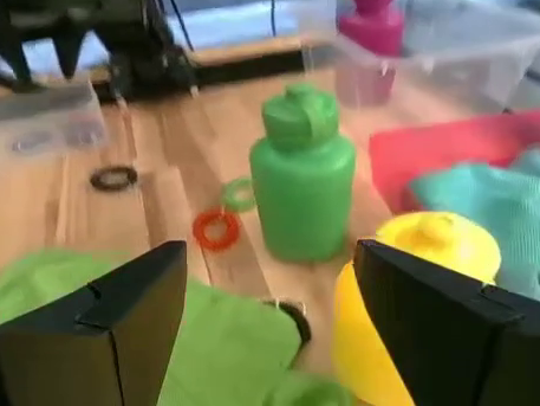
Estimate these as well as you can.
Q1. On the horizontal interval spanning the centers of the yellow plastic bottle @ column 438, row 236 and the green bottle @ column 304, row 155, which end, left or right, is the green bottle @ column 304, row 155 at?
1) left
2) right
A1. 1

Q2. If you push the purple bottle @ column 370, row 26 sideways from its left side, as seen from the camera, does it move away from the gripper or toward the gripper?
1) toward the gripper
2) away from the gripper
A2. 2

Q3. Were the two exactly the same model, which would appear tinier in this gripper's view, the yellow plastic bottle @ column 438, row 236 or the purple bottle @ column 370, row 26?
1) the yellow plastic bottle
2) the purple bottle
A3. 2

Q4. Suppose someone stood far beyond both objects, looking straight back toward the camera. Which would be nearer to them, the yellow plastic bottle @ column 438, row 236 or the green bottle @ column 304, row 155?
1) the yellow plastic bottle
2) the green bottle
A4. 2

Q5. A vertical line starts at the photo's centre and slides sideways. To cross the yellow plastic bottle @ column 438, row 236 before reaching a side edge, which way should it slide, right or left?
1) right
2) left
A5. 1

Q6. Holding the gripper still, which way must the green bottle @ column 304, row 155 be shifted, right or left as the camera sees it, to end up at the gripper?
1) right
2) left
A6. 2

